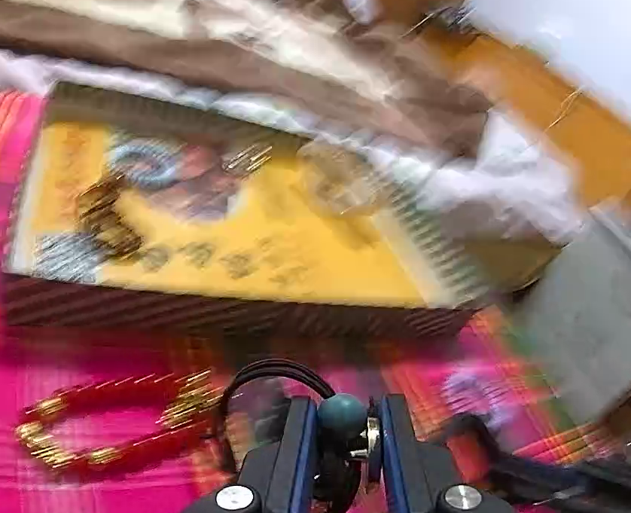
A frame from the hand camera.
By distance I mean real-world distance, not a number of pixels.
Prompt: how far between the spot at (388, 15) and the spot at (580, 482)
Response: Around 2267 millimetres.

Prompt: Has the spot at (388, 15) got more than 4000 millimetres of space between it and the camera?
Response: No.

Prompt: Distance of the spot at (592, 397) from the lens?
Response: Around 956 millimetres.

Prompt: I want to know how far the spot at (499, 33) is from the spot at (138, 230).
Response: Around 2134 millimetres.

